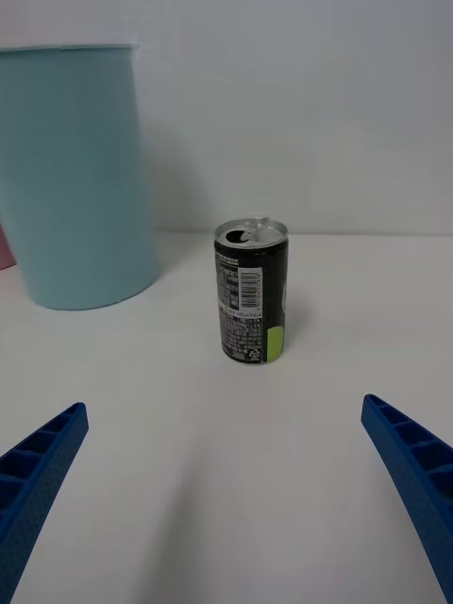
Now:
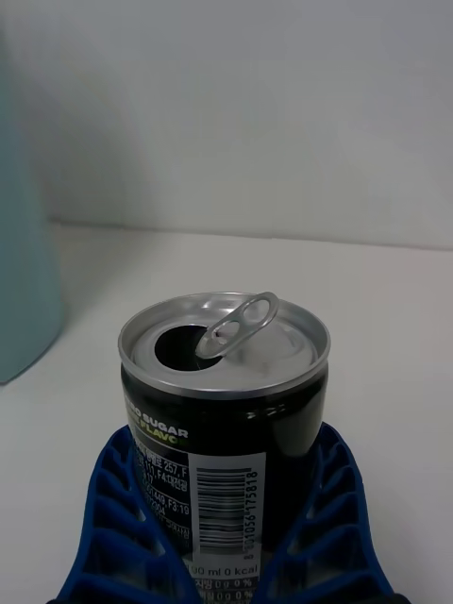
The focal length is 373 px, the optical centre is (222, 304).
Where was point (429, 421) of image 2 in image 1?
[366, 315]
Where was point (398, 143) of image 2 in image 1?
[367, 164]
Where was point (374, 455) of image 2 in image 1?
[325, 327]
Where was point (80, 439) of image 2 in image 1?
[166, 317]
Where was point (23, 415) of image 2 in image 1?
[137, 309]
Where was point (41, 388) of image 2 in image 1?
[146, 300]
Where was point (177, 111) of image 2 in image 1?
[225, 156]
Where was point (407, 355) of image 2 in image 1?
[364, 288]
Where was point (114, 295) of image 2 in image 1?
[186, 264]
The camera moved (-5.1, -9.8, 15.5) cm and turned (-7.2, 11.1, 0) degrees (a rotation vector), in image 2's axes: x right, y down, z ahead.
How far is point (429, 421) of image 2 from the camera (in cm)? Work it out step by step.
Same point in image 1: (366, 315)
Lens distortion: small
With the camera's turn undone = (366, 315) rotated by (7.2, -11.1, 0) degrees = (288, 269)
Shift in y = 269 - 421 = -152 px
Pixels from centre = 269 - 304 = -35 px
Depth = (focal length * move down - pixels from centre * move ahead) / shift = (373 * (-9.8) - (-35) * 15.5) / (-152) = (-3655.4 - (-542.5)) / (-152) = -3112.9 / (-152) = 20.5 cm
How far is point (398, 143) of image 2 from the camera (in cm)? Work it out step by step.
Same point in image 1: (367, 164)
Lens distortion: small
With the camera's turn undone = (367, 164) rotated by (7.2, -11.1, 0) degrees = (294, 117)
Shift in x = 294 - 398 = -104 px
Pixels from centre = 294 - 222 = 72 px
Depth = (focal length * move right - pixels from centre * move ahead) / shift = (373 * (-5.1) - 72 * 15.5) / (-104) = (-1902.3 - 1116) / (-104) = -3018.3 / (-104) = 29.0 cm
